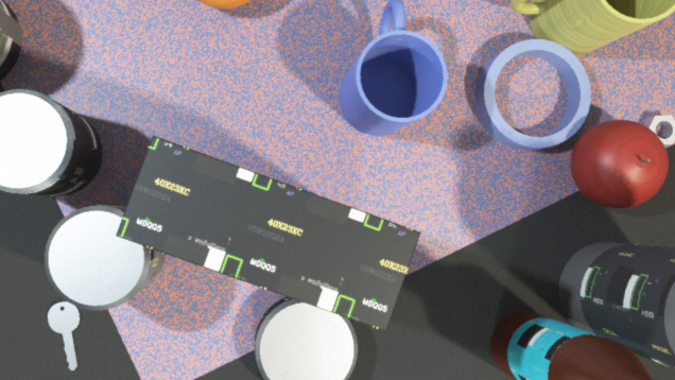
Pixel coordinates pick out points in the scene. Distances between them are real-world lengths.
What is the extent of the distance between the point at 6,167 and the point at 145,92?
0.15 meters

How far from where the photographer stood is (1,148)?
0.47m

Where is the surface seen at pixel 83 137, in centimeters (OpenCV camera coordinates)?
(-19.2, -4.0, 50.9)

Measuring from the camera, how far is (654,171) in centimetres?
57.6

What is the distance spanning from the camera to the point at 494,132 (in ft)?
2.03

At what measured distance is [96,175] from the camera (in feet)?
1.91

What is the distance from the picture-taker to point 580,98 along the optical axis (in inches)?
24.26

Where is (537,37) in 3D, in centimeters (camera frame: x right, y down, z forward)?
(17.8, -13.7, 63.4)

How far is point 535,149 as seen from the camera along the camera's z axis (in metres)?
0.62

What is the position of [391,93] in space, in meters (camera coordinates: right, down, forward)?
(0.047, -0.085, 0.614)

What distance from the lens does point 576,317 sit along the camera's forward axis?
611 millimetres

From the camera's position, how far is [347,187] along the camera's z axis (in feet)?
2.00

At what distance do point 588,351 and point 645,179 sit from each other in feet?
0.55

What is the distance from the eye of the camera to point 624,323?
0.53 metres
